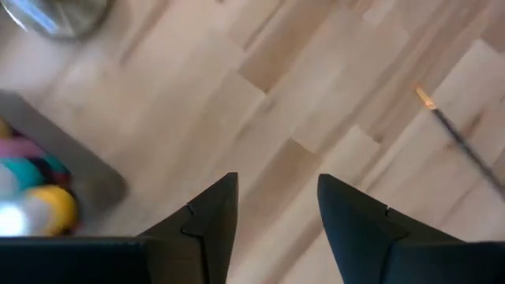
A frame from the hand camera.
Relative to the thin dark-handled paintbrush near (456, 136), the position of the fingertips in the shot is lower.
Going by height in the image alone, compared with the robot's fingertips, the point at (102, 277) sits lower.
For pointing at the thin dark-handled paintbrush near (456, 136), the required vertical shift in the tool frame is down.
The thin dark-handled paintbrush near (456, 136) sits 25.1 cm from the gripper's fingertips.
